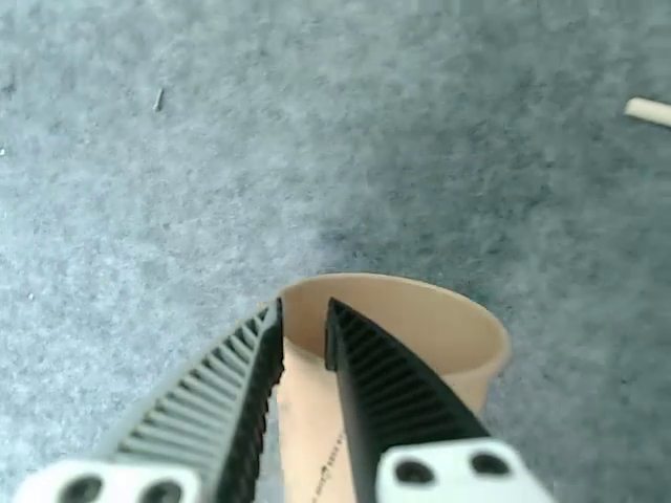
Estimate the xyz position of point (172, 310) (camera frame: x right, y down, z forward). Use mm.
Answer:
(-56, 23, 174)

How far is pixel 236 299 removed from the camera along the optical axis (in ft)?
0.561

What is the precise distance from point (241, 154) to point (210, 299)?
0.175 feet

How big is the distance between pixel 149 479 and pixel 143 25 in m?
0.135

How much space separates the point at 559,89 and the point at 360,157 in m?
0.065

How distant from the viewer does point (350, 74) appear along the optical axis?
5.83 inches

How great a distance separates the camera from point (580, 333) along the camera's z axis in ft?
0.523

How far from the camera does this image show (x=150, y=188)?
0.164m

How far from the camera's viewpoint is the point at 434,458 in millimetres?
75

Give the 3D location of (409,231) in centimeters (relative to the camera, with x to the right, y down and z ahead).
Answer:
(2.8, -0.5, 15.9)

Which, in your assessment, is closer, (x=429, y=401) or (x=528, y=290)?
(x=429, y=401)

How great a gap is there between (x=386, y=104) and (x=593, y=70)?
0.211 feet

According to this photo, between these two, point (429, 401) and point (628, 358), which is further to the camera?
point (628, 358)

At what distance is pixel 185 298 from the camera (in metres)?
0.173

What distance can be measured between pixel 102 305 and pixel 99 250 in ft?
0.068

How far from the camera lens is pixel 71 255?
0.564ft

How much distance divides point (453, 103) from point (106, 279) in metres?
0.135

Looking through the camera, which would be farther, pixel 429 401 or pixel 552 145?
pixel 552 145

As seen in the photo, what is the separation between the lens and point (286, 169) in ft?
0.515

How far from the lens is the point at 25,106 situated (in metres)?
0.160

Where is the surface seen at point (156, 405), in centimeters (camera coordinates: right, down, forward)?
(-3.2, 3.0, 9.1)
